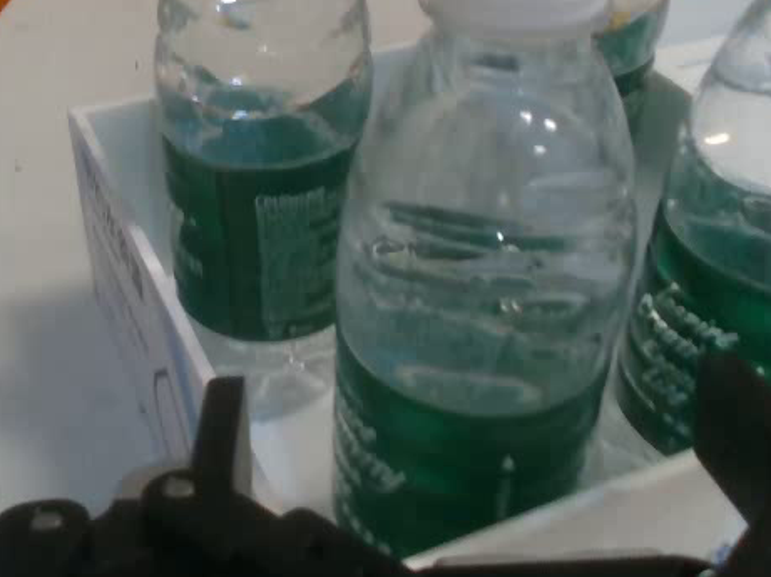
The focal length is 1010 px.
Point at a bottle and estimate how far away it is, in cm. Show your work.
Pixel: (489, 238)
Opposite edges: (347, 205), (634, 221)
Span in pixels = √((634 - 347)² + (221 - 205)²) = 287 px
Real span ≈ 5.6 cm
Distance from the camera = focal length · real span / span in pixels = 1010 · 5.6 / 287 = 19.7 cm
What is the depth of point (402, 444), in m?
0.211
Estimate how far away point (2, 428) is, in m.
0.321
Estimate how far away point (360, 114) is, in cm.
27.5
